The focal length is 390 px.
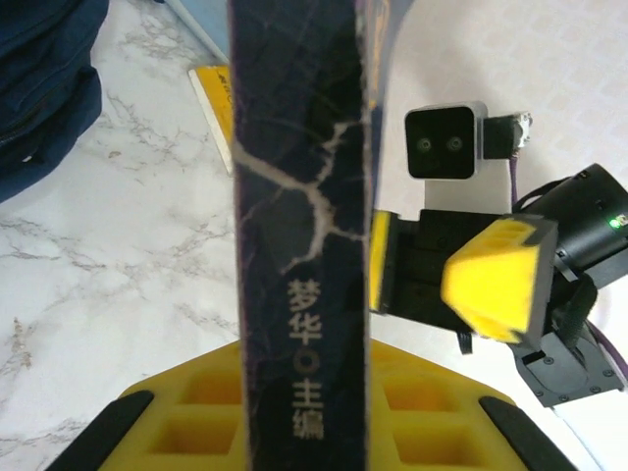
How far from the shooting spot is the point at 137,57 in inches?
15.95

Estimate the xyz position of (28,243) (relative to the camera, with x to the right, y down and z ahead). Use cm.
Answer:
(-20.4, 0.7, 27.3)

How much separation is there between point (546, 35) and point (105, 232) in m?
0.690

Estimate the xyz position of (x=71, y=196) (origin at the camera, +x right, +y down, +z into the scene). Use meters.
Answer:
(-0.196, -0.030, 0.309)

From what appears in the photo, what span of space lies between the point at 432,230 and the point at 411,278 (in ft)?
0.105

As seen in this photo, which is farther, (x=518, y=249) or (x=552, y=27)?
(x=552, y=27)

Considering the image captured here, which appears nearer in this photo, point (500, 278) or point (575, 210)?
point (500, 278)

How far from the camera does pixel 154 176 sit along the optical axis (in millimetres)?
397

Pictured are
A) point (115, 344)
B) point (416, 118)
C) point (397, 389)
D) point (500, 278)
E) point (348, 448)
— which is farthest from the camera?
point (115, 344)

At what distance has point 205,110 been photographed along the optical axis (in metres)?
0.493

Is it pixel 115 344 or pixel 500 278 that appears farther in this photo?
pixel 115 344

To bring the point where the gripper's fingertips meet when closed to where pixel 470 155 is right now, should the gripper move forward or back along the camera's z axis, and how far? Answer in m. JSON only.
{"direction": "forward", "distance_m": 0.119}

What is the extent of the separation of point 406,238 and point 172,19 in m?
0.423

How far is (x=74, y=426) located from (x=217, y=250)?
0.767 ft

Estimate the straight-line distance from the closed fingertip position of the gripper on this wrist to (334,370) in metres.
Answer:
0.051

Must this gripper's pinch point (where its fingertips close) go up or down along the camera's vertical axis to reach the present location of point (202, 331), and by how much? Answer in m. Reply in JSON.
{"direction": "down", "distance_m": 0.077}

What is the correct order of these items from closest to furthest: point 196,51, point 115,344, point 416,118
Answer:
point 416,118
point 115,344
point 196,51

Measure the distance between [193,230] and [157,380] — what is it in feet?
1.264

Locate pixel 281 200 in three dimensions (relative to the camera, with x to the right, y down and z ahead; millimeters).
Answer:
(-4, -4, 44)

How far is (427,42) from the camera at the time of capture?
2.225 feet

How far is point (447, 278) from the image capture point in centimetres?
15.4

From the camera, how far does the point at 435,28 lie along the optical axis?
0.672 metres

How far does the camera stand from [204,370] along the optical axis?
0.072 metres

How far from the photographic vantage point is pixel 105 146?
0.348 meters

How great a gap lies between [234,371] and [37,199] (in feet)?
0.954

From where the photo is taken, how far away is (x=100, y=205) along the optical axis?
0.333m

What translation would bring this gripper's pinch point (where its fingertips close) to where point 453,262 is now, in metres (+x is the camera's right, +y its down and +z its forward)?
(0.055, -0.018, 0.058)
